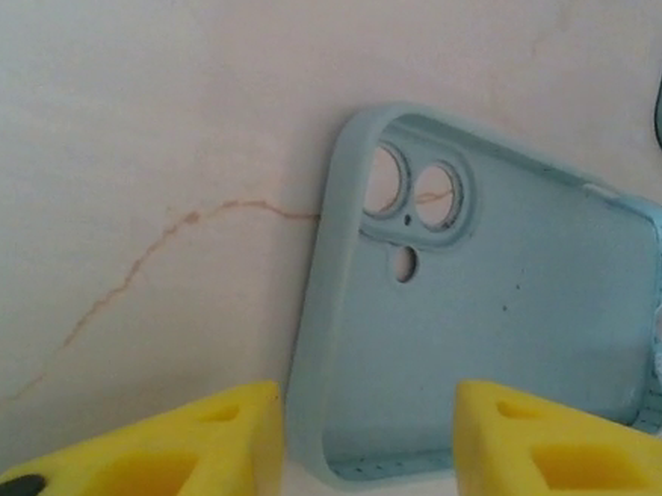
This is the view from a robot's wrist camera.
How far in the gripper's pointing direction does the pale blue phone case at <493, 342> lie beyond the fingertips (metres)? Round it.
around 0.05 metres
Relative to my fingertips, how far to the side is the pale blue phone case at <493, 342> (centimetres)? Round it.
right 3 centimetres
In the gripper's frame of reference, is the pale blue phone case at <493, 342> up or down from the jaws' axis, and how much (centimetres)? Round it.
down 3 centimetres
